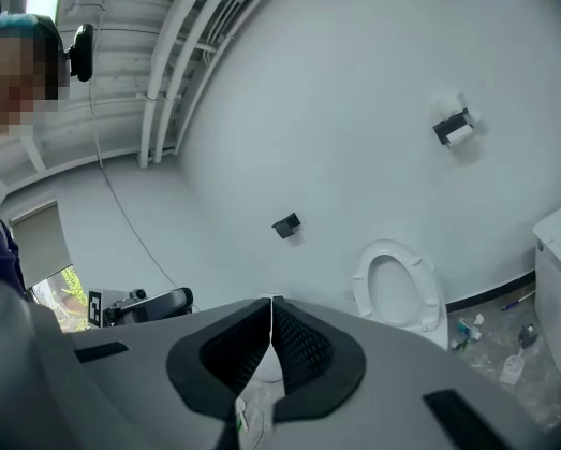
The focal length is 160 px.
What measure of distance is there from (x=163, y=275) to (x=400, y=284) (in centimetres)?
184.5

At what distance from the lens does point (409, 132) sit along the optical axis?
589 millimetres

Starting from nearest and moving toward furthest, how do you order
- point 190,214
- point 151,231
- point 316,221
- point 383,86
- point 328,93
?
1. point 383,86
2. point 328,93
3. point 316,221
4. point 151,231
5. point 190,214

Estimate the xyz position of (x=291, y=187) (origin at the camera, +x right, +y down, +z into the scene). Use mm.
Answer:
(74, -253, 1072)

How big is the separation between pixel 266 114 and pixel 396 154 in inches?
32.55

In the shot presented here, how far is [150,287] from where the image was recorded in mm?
1226

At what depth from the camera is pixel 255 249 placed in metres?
1.528

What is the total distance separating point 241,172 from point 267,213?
402 millimetres

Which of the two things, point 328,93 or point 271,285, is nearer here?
point 328,93

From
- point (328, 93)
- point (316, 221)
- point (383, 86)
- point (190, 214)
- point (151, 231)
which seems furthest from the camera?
point (190, 214)

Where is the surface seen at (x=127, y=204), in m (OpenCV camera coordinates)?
(-1.610, -0.202, 1.289)

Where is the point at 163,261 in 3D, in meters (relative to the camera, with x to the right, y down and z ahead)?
(-1.172, 0.379, 1.390)

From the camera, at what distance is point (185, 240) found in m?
1.614

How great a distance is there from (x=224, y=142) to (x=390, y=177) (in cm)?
126.2

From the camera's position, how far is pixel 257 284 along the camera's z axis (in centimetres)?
173.1

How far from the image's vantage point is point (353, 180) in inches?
32.93

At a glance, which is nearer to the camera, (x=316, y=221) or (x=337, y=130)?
(x=337, y=130)

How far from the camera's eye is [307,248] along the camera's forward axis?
118.6 centimetres

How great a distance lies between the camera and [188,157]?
165.0cm

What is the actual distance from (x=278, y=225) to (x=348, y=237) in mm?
473

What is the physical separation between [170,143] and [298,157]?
5.604 feet

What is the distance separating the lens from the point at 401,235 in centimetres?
78.5

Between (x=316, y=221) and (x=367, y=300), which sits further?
(x=316, y=221)
